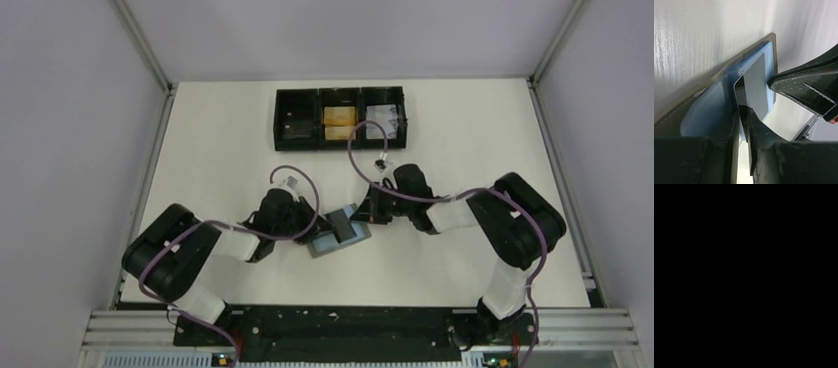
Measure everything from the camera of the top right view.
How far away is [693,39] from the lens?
0.10m

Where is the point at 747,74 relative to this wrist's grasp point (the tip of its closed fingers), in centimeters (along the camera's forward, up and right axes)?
(-1.7, 3.4, 0.4)

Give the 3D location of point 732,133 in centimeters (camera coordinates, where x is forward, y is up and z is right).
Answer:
(8.3, -2.3, -0.8)

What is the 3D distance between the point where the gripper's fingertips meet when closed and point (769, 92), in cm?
5.2

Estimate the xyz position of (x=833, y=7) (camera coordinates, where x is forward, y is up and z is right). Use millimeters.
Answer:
(346, 195, 201)

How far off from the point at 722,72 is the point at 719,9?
0.05m

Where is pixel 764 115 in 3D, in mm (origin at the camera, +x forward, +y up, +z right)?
(187, -29, 23)

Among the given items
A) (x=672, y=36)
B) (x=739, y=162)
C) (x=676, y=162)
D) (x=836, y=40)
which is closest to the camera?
(x=676, y=162)

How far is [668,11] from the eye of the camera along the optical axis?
7.9cm

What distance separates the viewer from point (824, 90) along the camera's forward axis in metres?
0.18

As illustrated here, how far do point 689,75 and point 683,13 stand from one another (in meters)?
0.04

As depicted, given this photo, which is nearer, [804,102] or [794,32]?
[804,102]

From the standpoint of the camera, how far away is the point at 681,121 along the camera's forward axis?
3.84 inches

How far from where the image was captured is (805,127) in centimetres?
54.0

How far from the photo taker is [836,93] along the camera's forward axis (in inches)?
7.06

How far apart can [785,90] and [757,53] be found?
60mm

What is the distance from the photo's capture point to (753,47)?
0.487 feet

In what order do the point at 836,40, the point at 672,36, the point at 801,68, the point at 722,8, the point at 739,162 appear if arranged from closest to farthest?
the point at 672,36 → the point at 722,8 → the point at 801,68 → the point at 739,162 → the point at 836,40

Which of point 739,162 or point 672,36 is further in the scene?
point 739,162

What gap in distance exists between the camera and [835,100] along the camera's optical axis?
6.98 inches

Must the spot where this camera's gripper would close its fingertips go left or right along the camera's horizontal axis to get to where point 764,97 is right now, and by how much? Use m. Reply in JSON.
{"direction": "right", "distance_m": 0.024}

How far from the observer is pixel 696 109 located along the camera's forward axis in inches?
3.94

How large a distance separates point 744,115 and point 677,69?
0.07 m

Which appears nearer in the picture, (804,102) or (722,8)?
(722,8)

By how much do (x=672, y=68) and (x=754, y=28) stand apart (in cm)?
8.8

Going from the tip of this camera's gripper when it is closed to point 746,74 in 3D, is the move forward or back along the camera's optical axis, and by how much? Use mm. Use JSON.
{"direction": "back", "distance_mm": 21}

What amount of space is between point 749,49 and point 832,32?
0.39 meters
